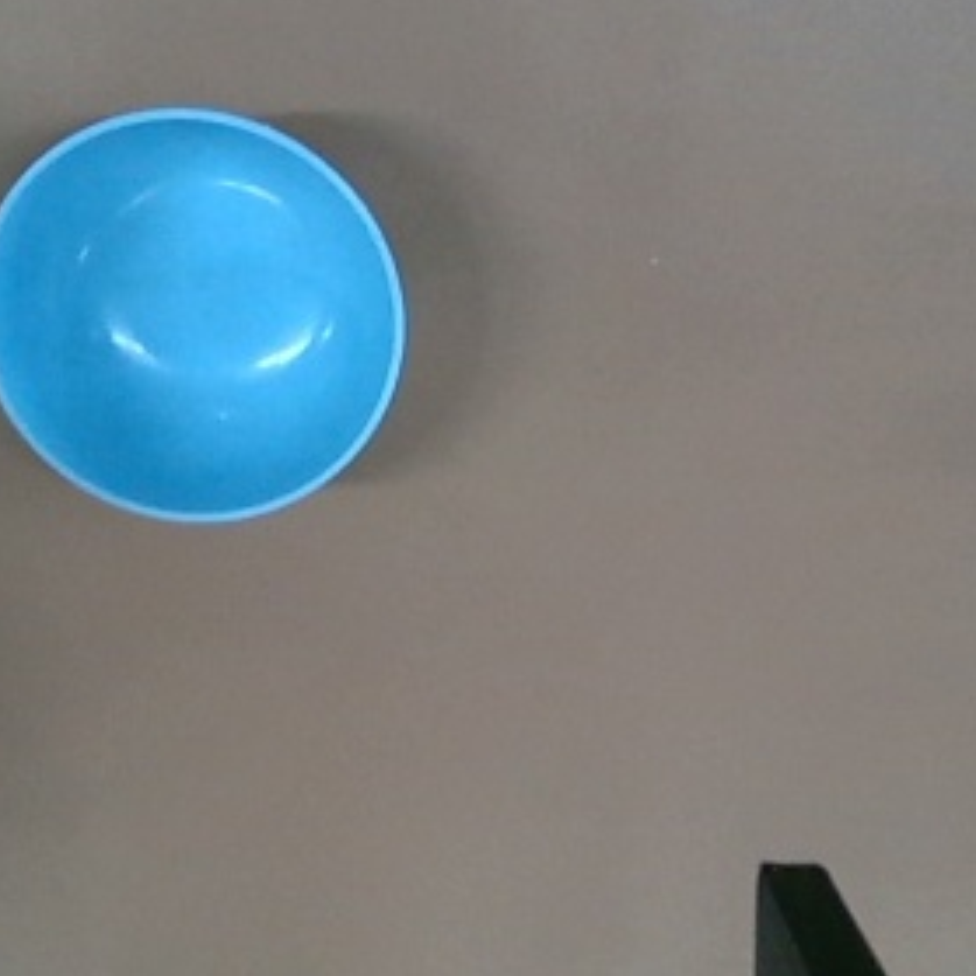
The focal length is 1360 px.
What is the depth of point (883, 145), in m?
0.465
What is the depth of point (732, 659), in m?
0.528
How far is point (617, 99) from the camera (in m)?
0.460
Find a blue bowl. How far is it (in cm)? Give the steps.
Location: (190, 316)
Edge pixels: (190, 110), (190, 519)
Apparent span = 519 - 110 = 409 px
True span ≈ 13.4 cm
Depth = focal length · true span / apparent span = 1360 · 13.4 / 409 = 44.6 cm
